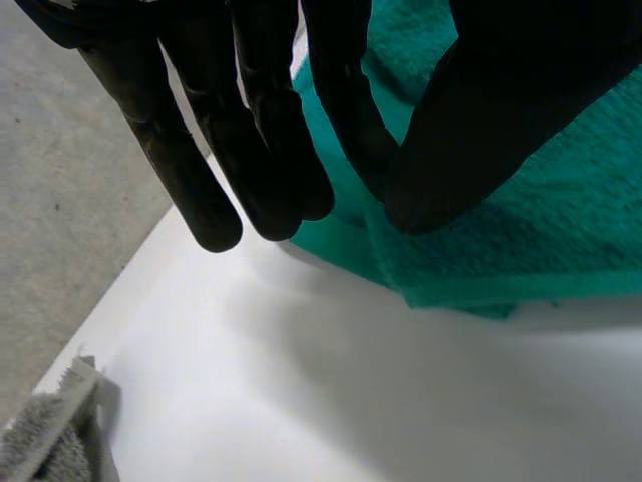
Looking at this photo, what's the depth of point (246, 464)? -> ~15 centimetres
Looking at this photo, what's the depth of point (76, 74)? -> ~45 centimetres
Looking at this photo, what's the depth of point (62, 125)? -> ~45 centimetres
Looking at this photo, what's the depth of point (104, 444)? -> ~22 centimetres
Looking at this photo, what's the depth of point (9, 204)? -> ~42 centimetres
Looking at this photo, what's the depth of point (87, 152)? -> ~46 centimetres
